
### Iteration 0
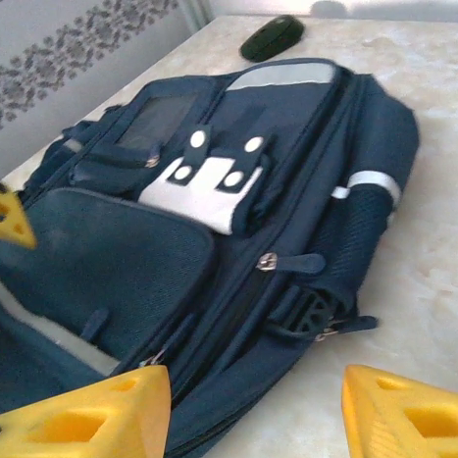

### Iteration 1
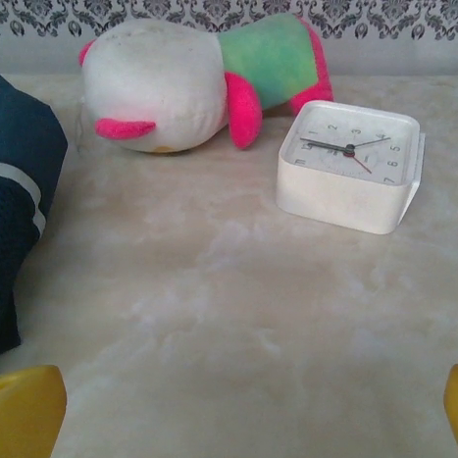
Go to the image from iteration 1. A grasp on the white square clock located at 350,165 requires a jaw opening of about 8.7 centimetres.
